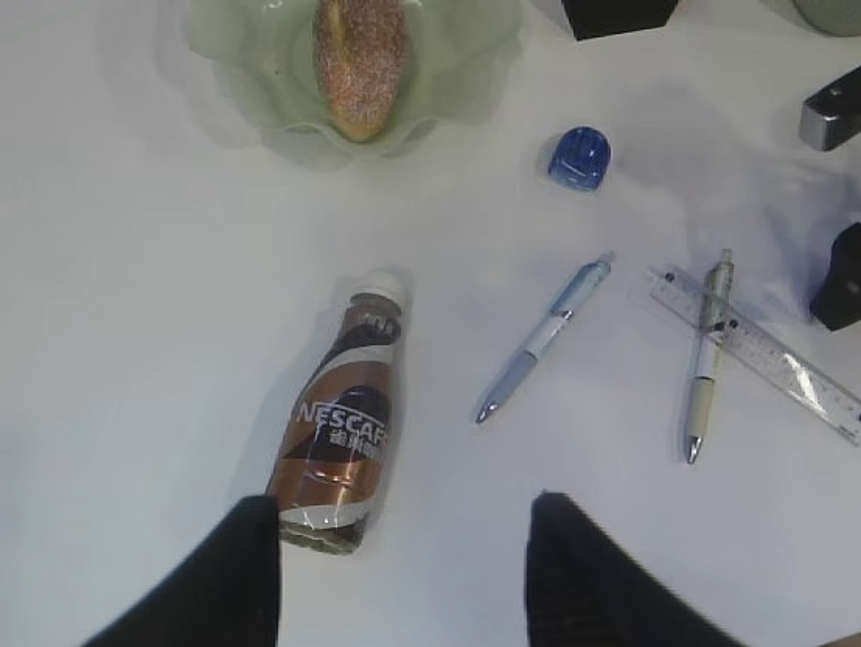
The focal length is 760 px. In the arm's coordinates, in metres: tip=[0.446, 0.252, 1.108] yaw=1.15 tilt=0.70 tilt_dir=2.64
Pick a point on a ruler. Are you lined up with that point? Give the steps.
Ruler: pixel (676, 291)
Spot straight below the gripper: (354, 592)
Error right in the image ≈ 0.206 m
Error up in the image ≈ 0.191 m
Image right, in the arm's axes = (cos(yaw), sin(yaw)) = (cos(1.15), sin(1.15)) = (0.408, 0.913)
Image up, in the arm's axes = (-sin(yaw), cos(yaw)) = (-0.913, 0.408)
Move = error right * image right + error up * image up = 0.206 * (0.408, 0.913) + 0.191 * (-0.913, 0.408) = (-0.090, 0.266) m
New position = tip + move = (0.446, 0.252) + (-0.090, 0.266) = (0.356, 0.518) m
Distance to move = sqrt((-0.090)^2 + 0.266^2) = 0.281 m
Lined up (within 0.02 m)? 0.281 >= 0.02, so no
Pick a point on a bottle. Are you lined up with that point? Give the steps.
Bottle: pixel (331, 454)
Spot straight below the gripper: (354, 592)
Error right in the image ≈ -0.016 m
Error up in the image ≈ 0.066 m
Image right, in the arm's axes = (cos(yaw), sin(yaw)) = (cos(1.15), sin(1.15)) = (0.408, 0.913)
Image up, in the arm's axes = (-sin(yaw), cos(yaw)) = (-0.913, 0.408)
Move = error right * image right + error up * image up = -0.016 * (0.408, 0.913) + 0.066 * (-0.913, 0.408) = (-0.067, 0.012) m
New position = tip + move = (0.446, 0.252) + (-0.067, 0.012) = (0.379, 0.264) m
Distance to move = sqrt((-0.067)^2 + 0.012^2) = 0.068 m
Lined up (within 0.02 m)? 0.068 >= 0.02, so no
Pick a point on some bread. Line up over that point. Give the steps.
Bread: pixel (359, 34)
Spot straight below the gripper: (354, 592)
Error right in the image ≈ -0.007 m
Error up in the image ≈ 0.332 m
Image right, in the arm's axes = (cos(yaw), sin(yaw)) = (cos(1.15), sin(1.15)) = (0.408, 0.913)
Image up, in the arm's axes = (-sin(yaw), cos(yaw)) = (-0.913, 0.408)
Move = error right * image right + error up * image up = -0.007 * (0.408, 0.913) + 0.332 * (-0.913, 0.408) = (-0.306, 0.129) m
New position = tip + move = (0.446, 0.252) + (-0.306, 0.129) = (0.140, 0.381) m
Distance to move = sqrt((-0.306)^2 + 0.129^2) = 0.332 m
Lined up before moving (within 0.02 m)? 0.332 >= 0.02, so no
